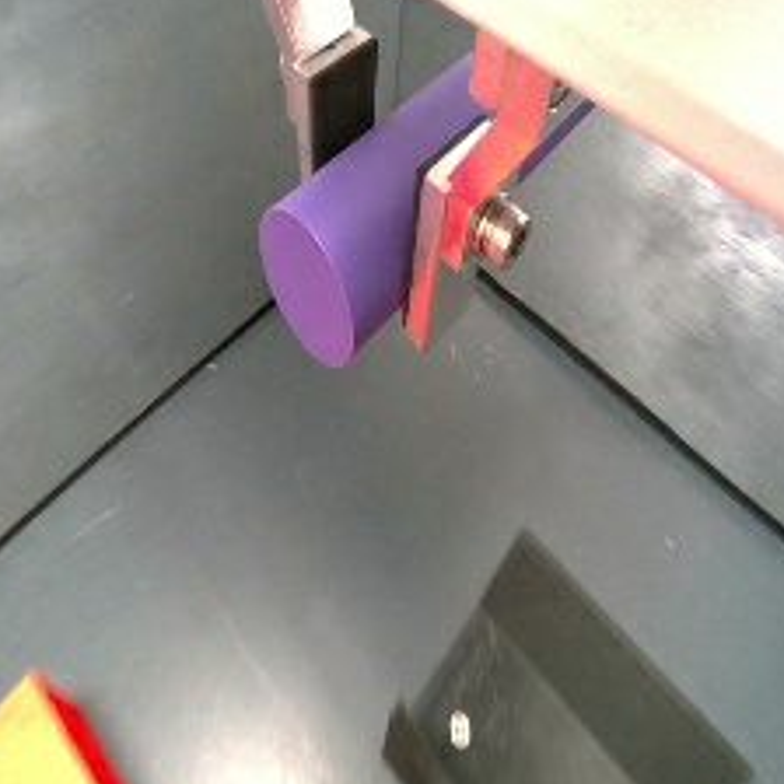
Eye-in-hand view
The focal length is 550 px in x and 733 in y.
Looking at the screw at column 502, row 229, how wide is it? Answer in metres. Tell me briefly. Answer: Around 0.012 m across.
What's the depth of the screw at column 502, row 229 in this frame? Answer in metres. Tell me briefly. Answer: Depth: 0.123 m.
